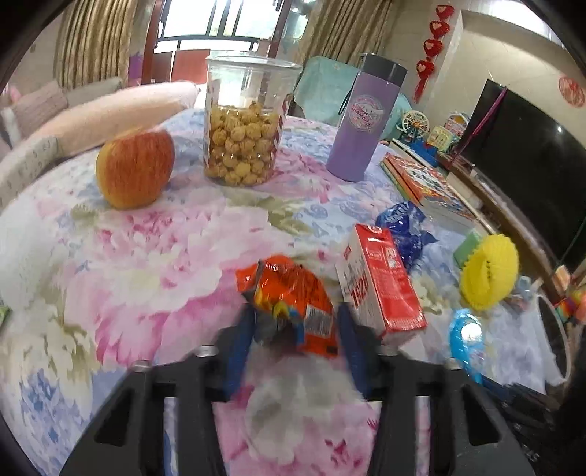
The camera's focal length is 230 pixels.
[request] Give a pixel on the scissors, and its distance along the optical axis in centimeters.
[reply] not found
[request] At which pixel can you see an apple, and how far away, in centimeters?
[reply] [136, 168], 15.0 centimetres
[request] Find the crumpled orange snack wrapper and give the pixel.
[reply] [293, 293]
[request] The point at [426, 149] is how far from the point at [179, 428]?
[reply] about 180.1 centimetres
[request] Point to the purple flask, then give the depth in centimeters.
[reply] [363, 121], 24.0 centimetres
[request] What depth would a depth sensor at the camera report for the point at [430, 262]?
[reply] about 23.0 centimetres
